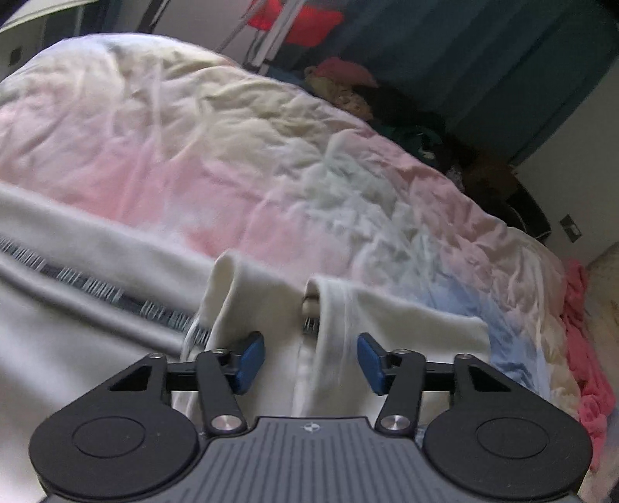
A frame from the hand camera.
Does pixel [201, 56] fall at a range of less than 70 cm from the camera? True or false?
true

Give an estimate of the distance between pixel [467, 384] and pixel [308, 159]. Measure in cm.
33.3 cm

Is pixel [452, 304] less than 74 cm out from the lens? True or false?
true

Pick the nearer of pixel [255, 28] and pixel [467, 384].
I'd say pixel [467, 384].

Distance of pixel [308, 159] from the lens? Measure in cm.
I'd estimate 35.1 cm.

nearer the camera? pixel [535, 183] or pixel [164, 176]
Pixel [164, 176] is closer.

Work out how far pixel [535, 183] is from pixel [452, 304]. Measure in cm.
That's roughly 176.2 cm.

